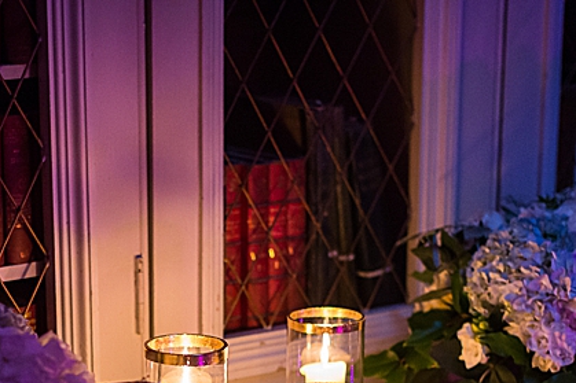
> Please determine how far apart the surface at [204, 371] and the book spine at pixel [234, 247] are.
About 0.9 feet.
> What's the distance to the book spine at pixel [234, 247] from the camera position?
About 7.4 feet.
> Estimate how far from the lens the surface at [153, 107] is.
About 6.9 feet.
